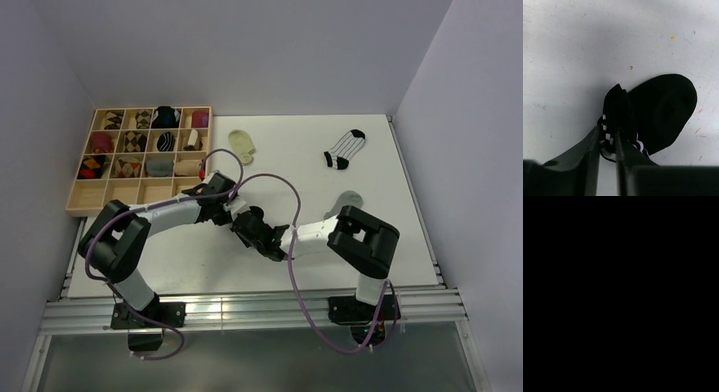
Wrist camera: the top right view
the black sock located at x=666, y=109 L-R distance from jaws ... Right by 5.4 cm.
